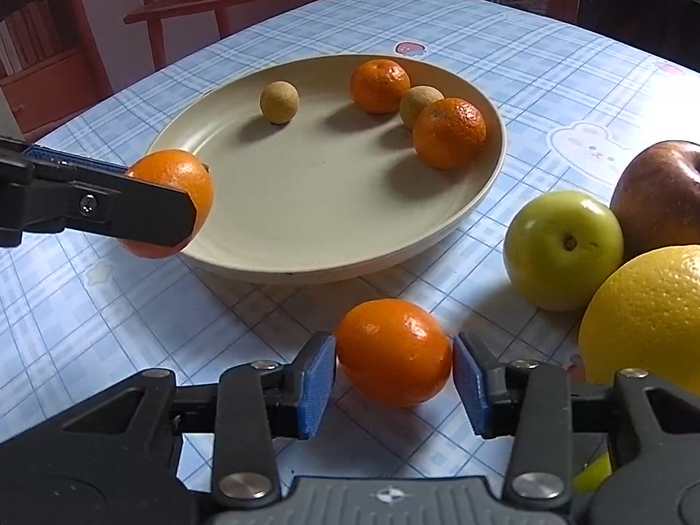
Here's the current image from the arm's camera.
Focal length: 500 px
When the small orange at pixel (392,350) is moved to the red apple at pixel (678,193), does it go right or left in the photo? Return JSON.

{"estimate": "right"}

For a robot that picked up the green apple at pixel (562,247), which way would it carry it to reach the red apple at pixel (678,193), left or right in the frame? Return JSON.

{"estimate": "right"}

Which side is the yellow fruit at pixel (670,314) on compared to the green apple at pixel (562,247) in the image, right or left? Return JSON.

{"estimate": "right"}

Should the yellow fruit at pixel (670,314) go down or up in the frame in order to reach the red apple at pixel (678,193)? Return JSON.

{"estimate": "up"}

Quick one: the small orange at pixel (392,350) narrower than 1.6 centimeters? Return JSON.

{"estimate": false}

